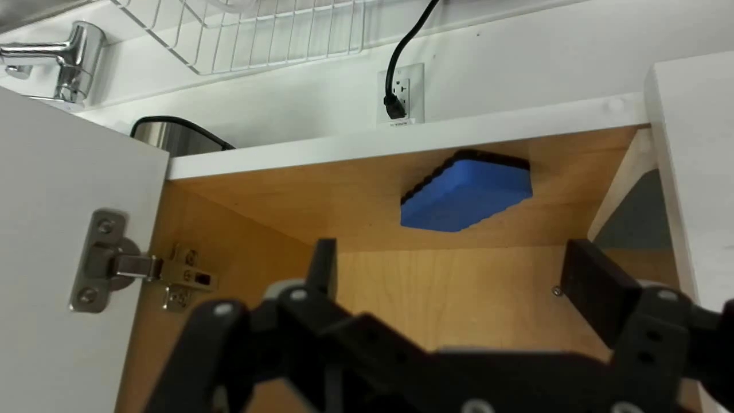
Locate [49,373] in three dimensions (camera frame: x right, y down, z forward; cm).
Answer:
(-18.7, 9.6, 24.5)

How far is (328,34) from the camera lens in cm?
70.0

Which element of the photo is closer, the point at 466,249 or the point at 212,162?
the point at 212,162

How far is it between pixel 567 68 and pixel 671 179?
0.42 m

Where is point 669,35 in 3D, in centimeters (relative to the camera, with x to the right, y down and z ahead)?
(37.0, -21.3, 52.1)

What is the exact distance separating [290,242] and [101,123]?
635 millimetres

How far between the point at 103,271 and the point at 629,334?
296 millimetres

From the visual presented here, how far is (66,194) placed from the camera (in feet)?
0.86

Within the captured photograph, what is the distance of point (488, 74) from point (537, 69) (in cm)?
6.4

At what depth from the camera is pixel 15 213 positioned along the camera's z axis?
0.24 metres

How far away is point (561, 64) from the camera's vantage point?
0.56 meters

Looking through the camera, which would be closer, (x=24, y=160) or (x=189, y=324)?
(x=189, y=324)

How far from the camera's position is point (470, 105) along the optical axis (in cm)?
59.0

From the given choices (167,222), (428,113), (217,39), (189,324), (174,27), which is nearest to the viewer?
(189,324)

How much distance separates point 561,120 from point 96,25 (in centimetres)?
99.4

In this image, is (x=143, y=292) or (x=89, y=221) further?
(x=143, y=292)

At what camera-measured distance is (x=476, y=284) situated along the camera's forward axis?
493mm

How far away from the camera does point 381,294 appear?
20.92 inches

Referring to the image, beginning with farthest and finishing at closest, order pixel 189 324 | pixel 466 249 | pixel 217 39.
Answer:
pixel 217 39, pixel 466 249, pixel 189 324

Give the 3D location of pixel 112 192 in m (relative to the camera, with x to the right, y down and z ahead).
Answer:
(-0.175, -0.011, 0.286)

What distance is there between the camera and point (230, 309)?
10.7 centimetres

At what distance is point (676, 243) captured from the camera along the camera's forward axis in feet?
0.61

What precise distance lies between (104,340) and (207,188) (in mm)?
129
